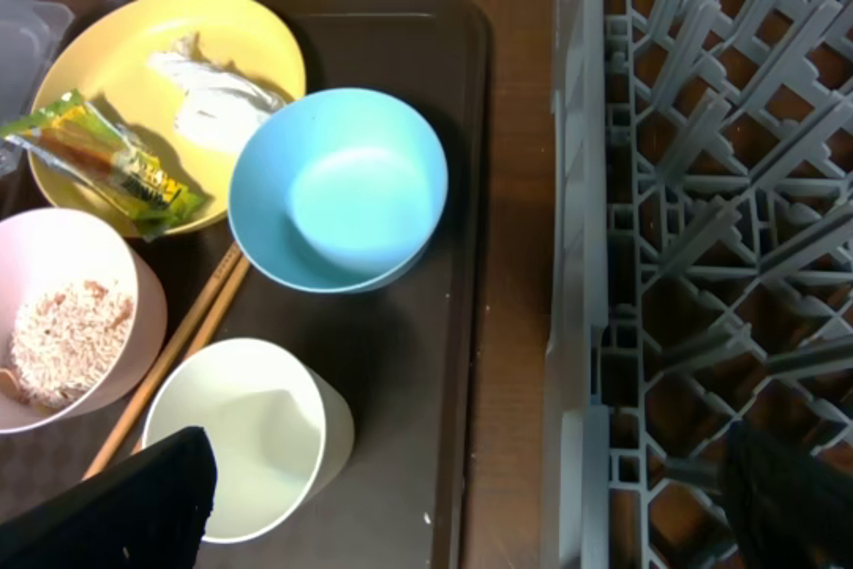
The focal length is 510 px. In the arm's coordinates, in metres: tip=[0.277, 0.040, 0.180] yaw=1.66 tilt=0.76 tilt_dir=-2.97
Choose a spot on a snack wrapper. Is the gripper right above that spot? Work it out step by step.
Snack wrapper: at (67, 133)
Spot straight below the gripper: (484, 460)
Error right in the picture ≈ -0.266 m
Error up in the picture ≈ 0.195 m
Picture right, in the arm's axes = (cos(yaw), sin(yaw)) = (cos(1.66), sin(1.66)) = (-0.089, 0.996)
Picture up, in the arm's axes = (-sin(yaw), cos(yaw)) = (-0.996, -0.089)
Move = error right × picture right + error up × picture up = -0.266 × (-0.089, 0.996) + 0.195 × (-0.996, -0.089) = (-0.171, -0.282) m
Target = tip + move = (0.277, 0.040) + (-0.171, -0.282) = (0.106, -0.242) m
Length of the move = √((-0.171)² + (-0.282)²) = 0.330 m
Lined up (within 0.02 m)? 0.330 ≥ 0.02, so no
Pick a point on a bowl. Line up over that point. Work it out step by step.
Bowl: at (340, 174)
Spot straight below the gripper: (484, 460)
Error right in the picture ≈ -0.088 m
Error up in the picture ≈ 0.166 m
Picture right, in the arm's axes = (cos(yaw), sin(yaw)) = (cos(1.66), sin(1.66)) = (-0.089, 0.996)
Picture up, in the arm's axes = (-sin(yaw), cos(yaw)) = (-0.996, -0.089)
Move = error right × picture right + error up × picture up = -0.088 × (-0.089, 0.996) + 0.166 × (-0.996, -0.089) = (-0.158, -0.102) m
Target = tip + move = (0.277, 0.040) + (-0.158, -0.102) = (0.119, -0.062) m
Length of the move = √((-0.158)² + (-0.102)²) = 0.188 m
Lined up to begin with (within 0.02 m)? 0.188 ≥ 0.02, so no
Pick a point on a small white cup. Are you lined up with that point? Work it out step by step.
Small white cup: at (242, 392)
Spot straight below the gripper: (484, 460)
Error right in the picture ≈ -0.120 m
Error up in the picture ≈ 0.031 m
Picture right, in the arm's axes = (cos(yaw), sin(yaw)) = (cos(1.66), sin(1.66)) = (-0.089, 0.996)
Picture up, in the arm's axes = (-sin(yaw), cos(yaw)) = (-0.996, -0.089)
Move = error right × picture right + error up × picture up = -0.120 × (-0.089, 0.996) + 0.031 × (-0.996, -0.089) = (-0.020, -0.122) m
Target = tip + move = (0.277, 0.040) + (-0.020, -0.122) = (0.257, -0.082) m
Length of the move = √((-0.020)² + (-0.122)²) = 0.124 m
Lined up (within 0.02 m)? 0.124 ≥ 0.02, so no
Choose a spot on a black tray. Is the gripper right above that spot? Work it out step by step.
Black tray: at (383, 340)
Spot straight below the gripper: (484, 460)
Error right in the picture ≈ -0.057 m
Error up in the picture ≈ 0.064 m
Picture right, in the arm's axes = (cos(yaw), sin(yaw)) = (cos(1.66), sin(1.66)) = (-0.089, 0.996)
Picture up, in the arm's axes = (-sin(yaw), cos(yaw)) = (-0.996, -0.089)
Move = error right × picture right + error up × picture up = -0.057 × (-0.089, 0.996) + 0.064 × (-0.996, -0.089) = (-0.059, -0.062) m
Target = tip + move = (0.277, 0.040) + (-0.059, -0.062) = (0.218, -0.022) m
Length of the move = √((-0.059)² + (-0.062)²) = 0.086 m
Lined up (within 0.02 m)? 0.086 ≥ 0.02, so no
